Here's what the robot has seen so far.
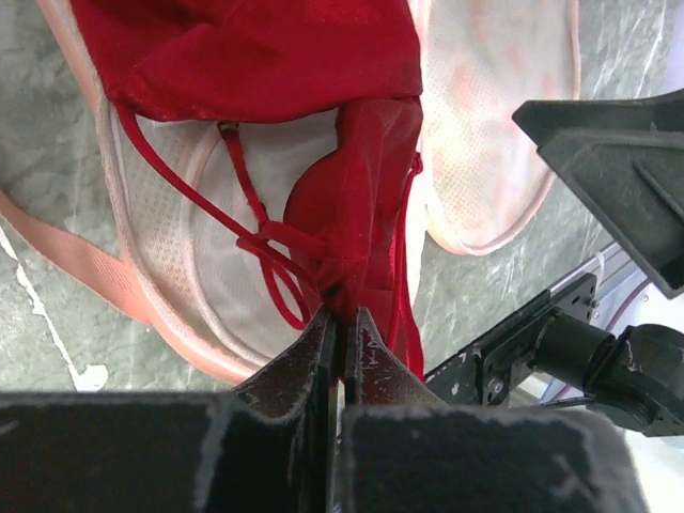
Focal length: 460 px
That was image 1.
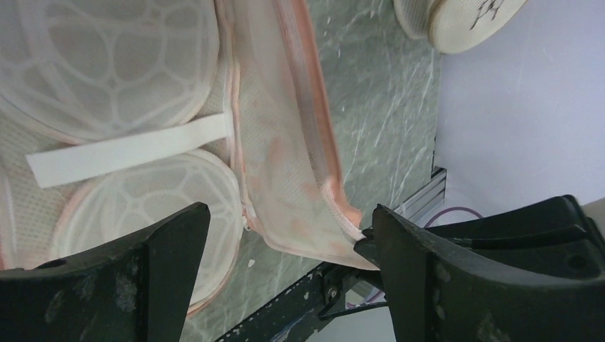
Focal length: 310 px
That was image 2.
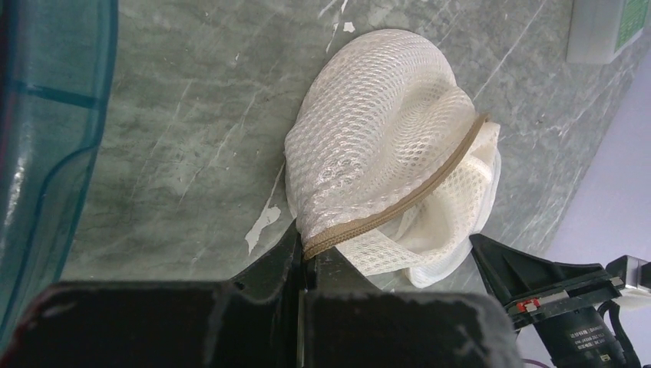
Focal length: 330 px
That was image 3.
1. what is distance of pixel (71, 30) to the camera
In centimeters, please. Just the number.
12.6
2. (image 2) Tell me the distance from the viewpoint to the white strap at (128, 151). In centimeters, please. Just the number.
21.8
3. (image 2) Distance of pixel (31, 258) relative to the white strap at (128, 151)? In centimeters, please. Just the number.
9.0
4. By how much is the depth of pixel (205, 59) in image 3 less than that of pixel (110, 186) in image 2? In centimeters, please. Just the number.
6.5
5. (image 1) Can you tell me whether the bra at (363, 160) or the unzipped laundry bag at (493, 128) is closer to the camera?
bra
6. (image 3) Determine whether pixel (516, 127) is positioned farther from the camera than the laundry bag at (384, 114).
Yep
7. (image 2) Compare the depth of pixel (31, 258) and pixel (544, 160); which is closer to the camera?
pixel (31, 258)
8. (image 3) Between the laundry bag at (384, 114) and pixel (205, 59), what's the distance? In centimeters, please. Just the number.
9.7
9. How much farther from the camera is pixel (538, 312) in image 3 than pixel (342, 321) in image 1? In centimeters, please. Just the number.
17.1
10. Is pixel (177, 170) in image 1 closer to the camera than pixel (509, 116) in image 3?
Yep
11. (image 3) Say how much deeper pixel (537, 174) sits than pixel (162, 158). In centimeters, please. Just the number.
28.5
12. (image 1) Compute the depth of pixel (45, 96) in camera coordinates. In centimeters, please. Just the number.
17.4
